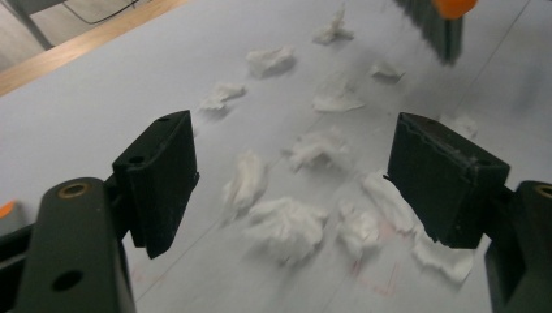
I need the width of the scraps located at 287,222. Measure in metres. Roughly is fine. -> 0.05 m
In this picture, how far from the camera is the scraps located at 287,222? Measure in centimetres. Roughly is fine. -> 20 cm
